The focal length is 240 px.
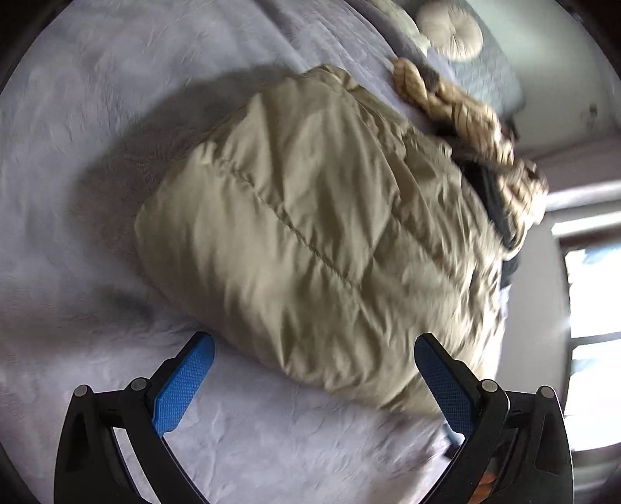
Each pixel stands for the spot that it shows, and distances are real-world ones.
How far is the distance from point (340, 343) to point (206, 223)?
0.084m

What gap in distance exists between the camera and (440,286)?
14.8 cm

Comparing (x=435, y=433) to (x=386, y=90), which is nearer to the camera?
(x=435, y=433)

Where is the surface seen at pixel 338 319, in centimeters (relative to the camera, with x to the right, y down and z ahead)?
(1.3, 2.7, 11.7)

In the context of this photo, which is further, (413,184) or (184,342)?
(413,184)

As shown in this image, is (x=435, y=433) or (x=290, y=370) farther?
(x=435, y=433)

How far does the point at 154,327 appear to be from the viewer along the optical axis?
113mm

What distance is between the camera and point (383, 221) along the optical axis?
0.454 ft

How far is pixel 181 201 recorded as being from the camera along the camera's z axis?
0.083m

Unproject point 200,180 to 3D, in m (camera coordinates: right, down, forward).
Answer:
(-0.047, -0.036, 0.089)

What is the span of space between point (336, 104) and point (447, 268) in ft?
0.463

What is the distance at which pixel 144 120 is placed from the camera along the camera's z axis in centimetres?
11.3

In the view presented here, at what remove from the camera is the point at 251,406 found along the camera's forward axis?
5.53 inches

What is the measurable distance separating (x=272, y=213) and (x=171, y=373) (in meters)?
0.082

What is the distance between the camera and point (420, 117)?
405mm

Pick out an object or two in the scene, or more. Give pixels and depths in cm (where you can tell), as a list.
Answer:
- striped cream garment (466, 116): 35.3 cm
- black garment (493, 194): 40.1 cm
- lavender bedspread (77, 155)
- folded beige puffer jacket (311, 232): 12.0 cm
- round cushion (450, 28)

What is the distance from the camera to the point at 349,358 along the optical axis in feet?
0.383

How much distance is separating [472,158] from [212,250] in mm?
473
